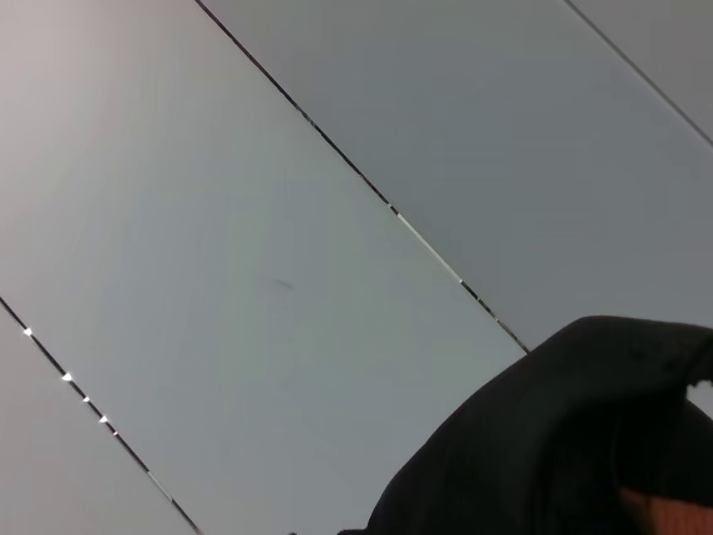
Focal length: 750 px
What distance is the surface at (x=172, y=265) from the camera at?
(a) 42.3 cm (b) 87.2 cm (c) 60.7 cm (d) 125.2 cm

b

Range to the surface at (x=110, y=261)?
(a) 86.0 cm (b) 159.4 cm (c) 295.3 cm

a

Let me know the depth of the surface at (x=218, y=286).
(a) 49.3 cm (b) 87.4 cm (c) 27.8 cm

b

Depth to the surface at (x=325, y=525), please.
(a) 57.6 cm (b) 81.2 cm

b

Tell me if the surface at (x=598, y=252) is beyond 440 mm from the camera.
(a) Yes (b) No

a

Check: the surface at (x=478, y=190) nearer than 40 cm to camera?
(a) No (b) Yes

a

